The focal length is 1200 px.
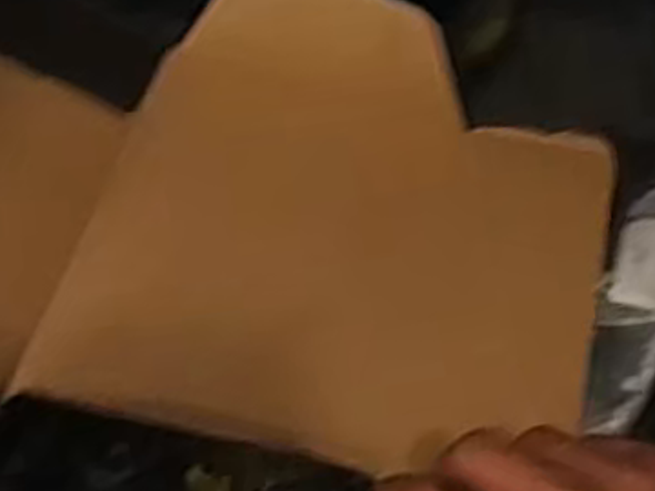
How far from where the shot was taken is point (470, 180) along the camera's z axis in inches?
23.31

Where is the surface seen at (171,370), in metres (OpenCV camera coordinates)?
(-0.068, 0.055, 0.543)

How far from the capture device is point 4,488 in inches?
22.91

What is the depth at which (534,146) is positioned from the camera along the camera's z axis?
591mm

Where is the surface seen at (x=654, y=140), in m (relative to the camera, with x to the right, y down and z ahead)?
(0.163, -0.052, 0.585)

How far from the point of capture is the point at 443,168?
1.947 feet

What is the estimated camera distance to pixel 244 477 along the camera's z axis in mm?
596

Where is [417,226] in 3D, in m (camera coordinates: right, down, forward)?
(0.045, -0.010, 0.588)

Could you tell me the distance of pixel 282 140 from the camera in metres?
0.592

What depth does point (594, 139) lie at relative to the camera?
23.20 inches

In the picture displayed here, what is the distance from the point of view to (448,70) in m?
0.590

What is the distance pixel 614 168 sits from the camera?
583 millimetres

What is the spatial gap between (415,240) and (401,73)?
0.084m
